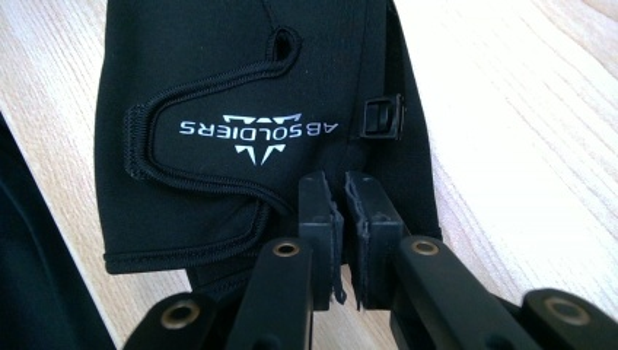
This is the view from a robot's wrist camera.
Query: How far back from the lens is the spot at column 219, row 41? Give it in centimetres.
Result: 9.7
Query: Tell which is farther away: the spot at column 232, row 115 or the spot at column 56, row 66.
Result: spot at column 56, row 66
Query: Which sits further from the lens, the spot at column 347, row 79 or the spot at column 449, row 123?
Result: spot at column 449, row 123
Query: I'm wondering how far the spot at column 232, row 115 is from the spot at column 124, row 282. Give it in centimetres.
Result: 8.3
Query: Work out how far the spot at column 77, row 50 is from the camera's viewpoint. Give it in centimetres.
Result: 14.0
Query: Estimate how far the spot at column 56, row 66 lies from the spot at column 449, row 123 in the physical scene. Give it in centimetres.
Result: 17.0
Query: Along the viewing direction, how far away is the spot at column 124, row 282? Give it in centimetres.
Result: 12.1
